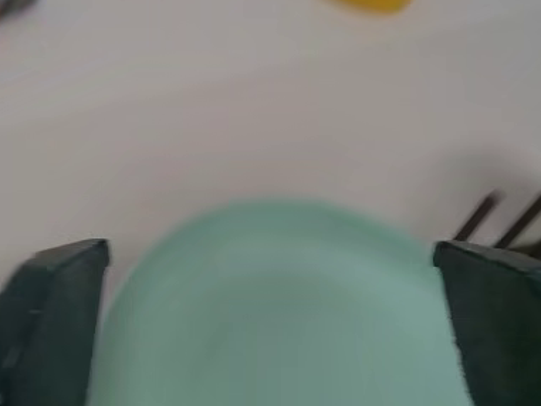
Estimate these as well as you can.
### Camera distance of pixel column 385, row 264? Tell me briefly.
Pixel column 385, row 264 sits about 321 mm away.

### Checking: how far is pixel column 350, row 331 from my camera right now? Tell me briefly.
Maybe 295 mm.

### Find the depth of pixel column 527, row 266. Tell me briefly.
Roughly 83 mm from the viewpoint.

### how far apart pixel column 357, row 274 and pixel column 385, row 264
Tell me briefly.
About 18 mm, straight-line.

